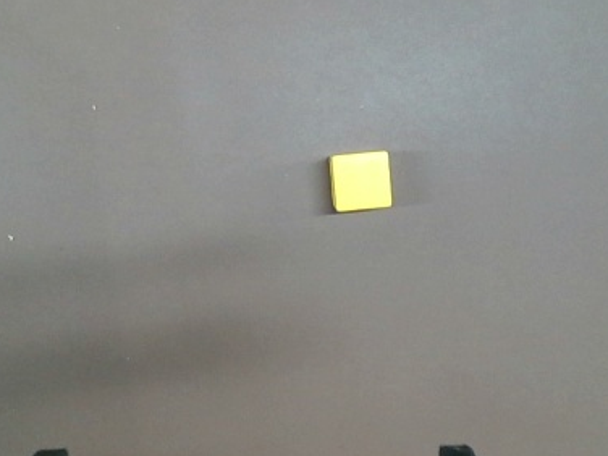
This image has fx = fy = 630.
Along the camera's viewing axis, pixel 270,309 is 62.2 centimeters out.
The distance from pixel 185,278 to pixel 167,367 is 9.4 centimeters.
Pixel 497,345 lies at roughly 62.9 centimeters from the camera.
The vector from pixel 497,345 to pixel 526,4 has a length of 33.1 centimeters.
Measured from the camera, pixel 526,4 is 58.8 centimeters away.
